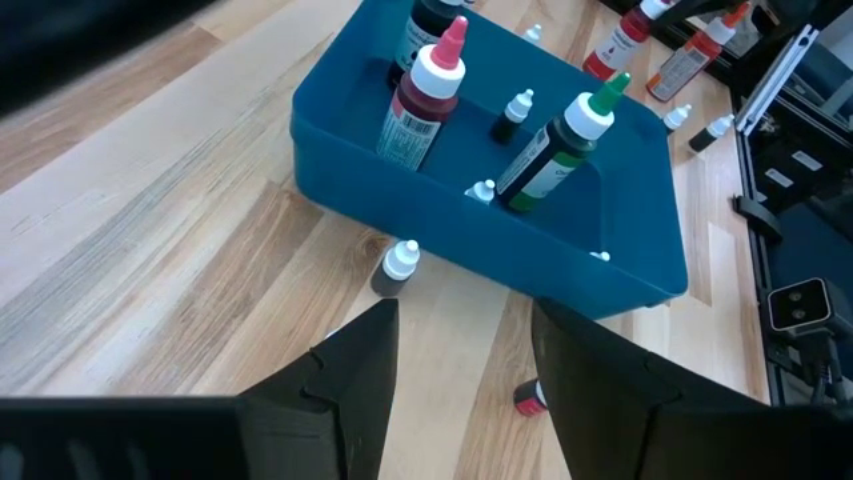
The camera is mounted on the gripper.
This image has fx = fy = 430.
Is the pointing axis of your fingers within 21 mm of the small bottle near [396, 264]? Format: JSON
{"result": false}
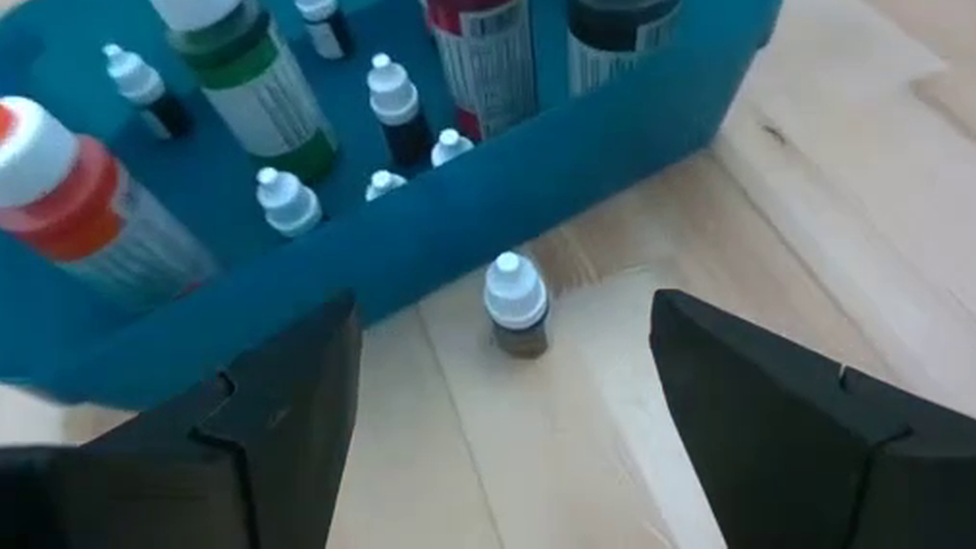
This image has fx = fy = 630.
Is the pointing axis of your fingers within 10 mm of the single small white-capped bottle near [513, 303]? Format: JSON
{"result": false}
